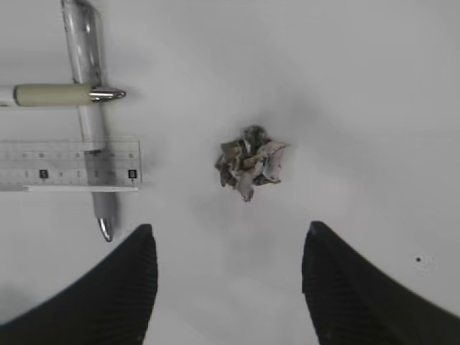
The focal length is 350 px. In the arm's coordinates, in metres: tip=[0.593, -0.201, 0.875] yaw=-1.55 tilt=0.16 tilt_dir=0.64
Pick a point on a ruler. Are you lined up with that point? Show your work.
Ruler: pixel (56, 165)
Spot straight below the gripper: (237, 167)
Error right in the picture ~ -0.103 m
Error up in the picture ~ -0.004 m
Picture right, in the arm's axes = (cos(yaw), sin(yaw)) = (cos(-1.55), sin(-1.55)) = (0.021, -1.000)
Picture up, in the arm's axes = (-sin(yaw), cos(yaw)) = (1.000, 0.021)
Move = error right * picture right + error up * picture up = -0.103 * (0.021, -1.000) + (-0.004) * (1.000, 0.021) = (-0.006, 0.103) m
Target = tip + move = (0.593, -0.201) + (-0.006, 0.103) = (0.587, -0.098) m
Length of the move = sqrt((-0.006)**2 + 0.103**2) = 0.103 m
Lined up (within 0.02 m)? 0.103 >= 0.02, so no
